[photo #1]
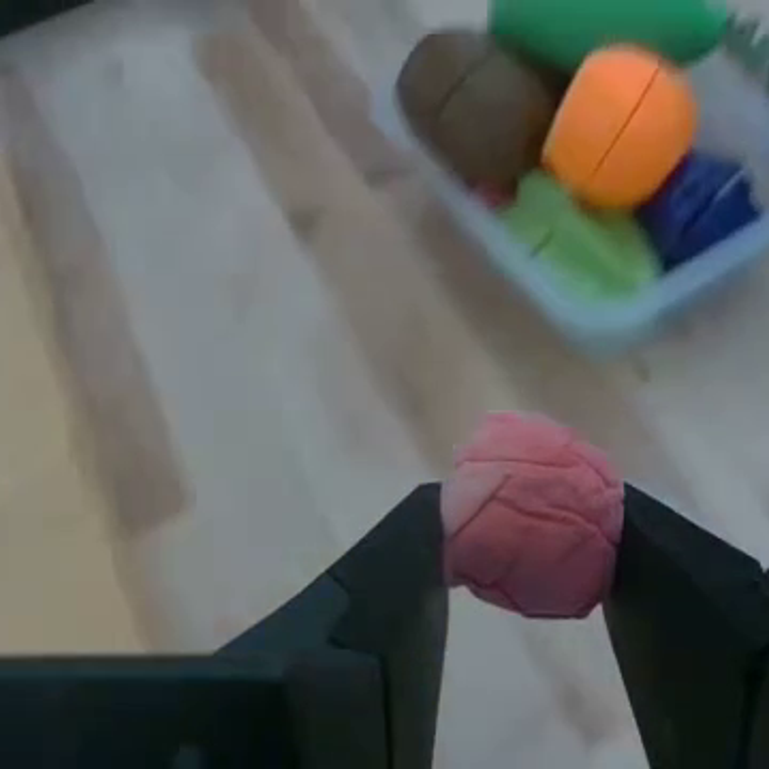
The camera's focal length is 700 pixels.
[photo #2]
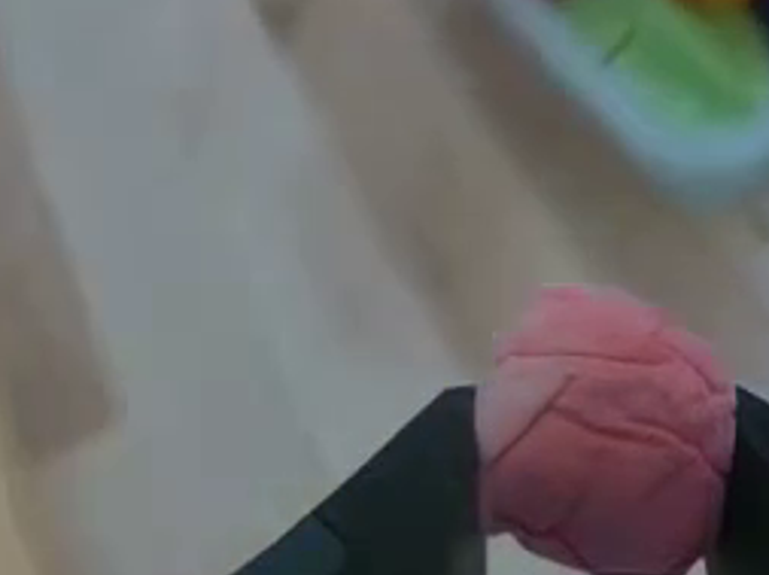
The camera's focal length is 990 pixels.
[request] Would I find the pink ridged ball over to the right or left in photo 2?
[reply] right
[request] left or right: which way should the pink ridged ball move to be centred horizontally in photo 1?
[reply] left
